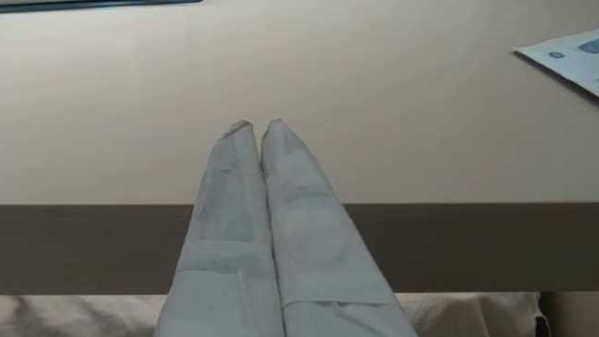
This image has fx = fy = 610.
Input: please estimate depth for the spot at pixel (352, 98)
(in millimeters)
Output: 493 mm.
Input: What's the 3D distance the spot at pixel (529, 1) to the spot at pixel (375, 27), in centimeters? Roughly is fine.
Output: 18 cm.
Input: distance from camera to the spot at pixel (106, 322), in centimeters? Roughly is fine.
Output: 68 cm.
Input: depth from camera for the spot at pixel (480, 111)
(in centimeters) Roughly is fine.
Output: 49 cm.
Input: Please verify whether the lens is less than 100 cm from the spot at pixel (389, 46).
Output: Yes.
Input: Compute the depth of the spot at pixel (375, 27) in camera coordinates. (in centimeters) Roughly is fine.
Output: 59 cm.
